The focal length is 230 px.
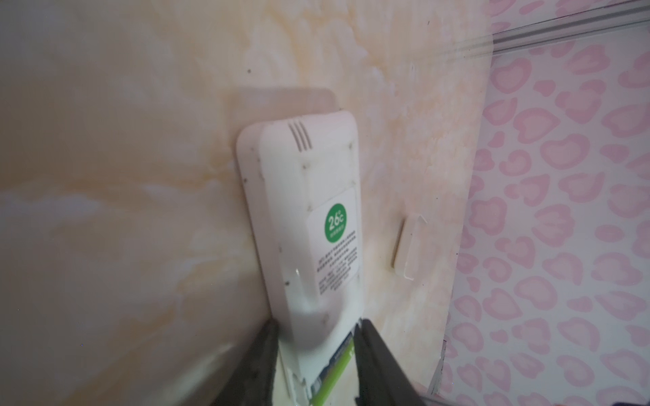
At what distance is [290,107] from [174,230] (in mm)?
58

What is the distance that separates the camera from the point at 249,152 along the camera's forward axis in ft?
0.223

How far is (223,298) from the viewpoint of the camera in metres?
0.079

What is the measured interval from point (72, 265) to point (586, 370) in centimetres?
82.7

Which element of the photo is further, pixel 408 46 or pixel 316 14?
pixel 408 46

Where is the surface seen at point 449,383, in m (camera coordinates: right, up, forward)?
(0.382, -0.485, 0.650)

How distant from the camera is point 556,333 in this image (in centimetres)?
50.8

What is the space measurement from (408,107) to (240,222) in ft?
0.528

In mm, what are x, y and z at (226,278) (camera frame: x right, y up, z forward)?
(-31, -24, 79)

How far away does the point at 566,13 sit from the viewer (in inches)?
17.56

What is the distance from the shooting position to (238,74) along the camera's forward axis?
7.1 cm

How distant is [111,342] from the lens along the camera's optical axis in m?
0.057

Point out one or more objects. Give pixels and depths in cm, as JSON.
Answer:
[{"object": "white remote", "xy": [308, 225], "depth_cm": 7.7}, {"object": "green battery", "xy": [332, 378], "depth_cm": 11.4}]

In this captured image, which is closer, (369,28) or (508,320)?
(369,28)

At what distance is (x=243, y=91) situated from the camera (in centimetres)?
7.3

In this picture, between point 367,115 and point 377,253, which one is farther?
point 377,253

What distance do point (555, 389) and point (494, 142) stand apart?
1.779ft

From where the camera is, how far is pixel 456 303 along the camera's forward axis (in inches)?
24.76
